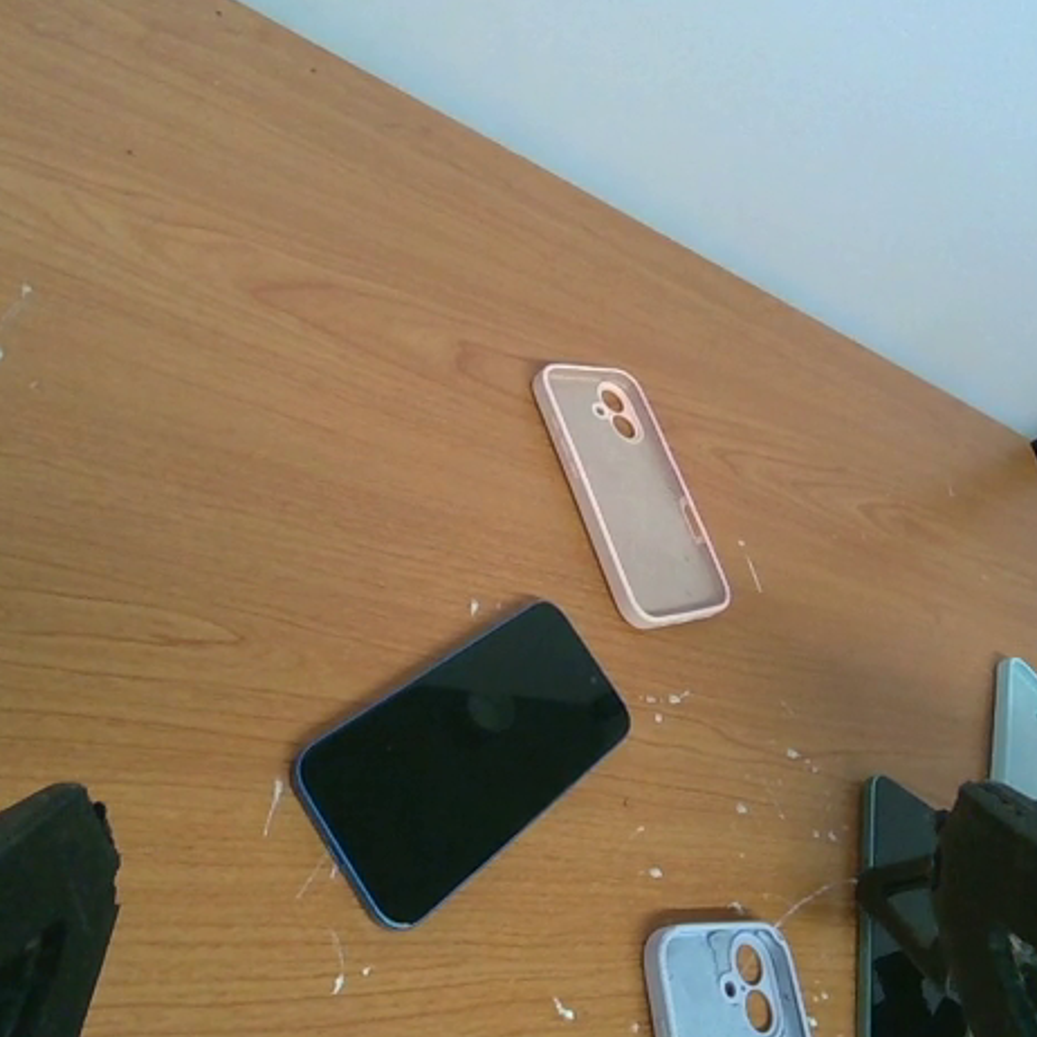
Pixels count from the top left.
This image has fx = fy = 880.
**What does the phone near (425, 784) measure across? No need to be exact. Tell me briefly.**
Just about 7 cm.

